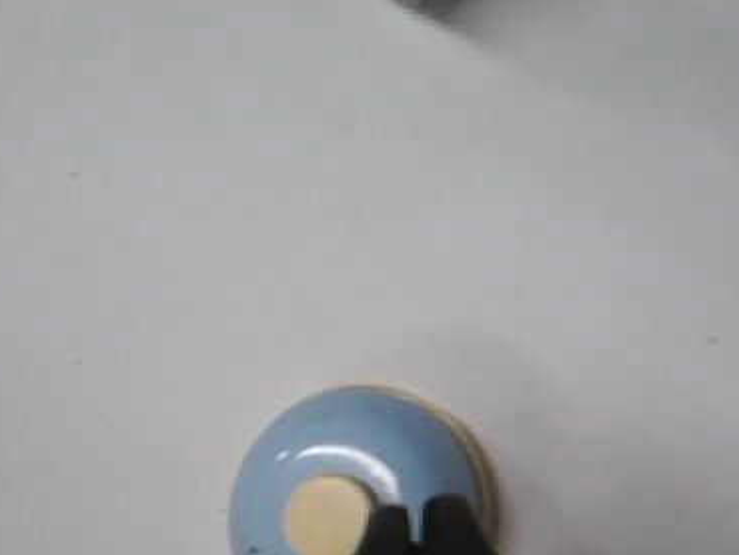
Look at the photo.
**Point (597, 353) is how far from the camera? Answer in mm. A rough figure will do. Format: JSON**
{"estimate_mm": 247}

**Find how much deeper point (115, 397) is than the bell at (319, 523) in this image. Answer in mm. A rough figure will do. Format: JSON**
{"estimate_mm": 56}

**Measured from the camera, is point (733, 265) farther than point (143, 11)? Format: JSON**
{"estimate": false}

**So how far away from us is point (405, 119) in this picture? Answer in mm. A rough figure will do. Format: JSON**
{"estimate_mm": 268}

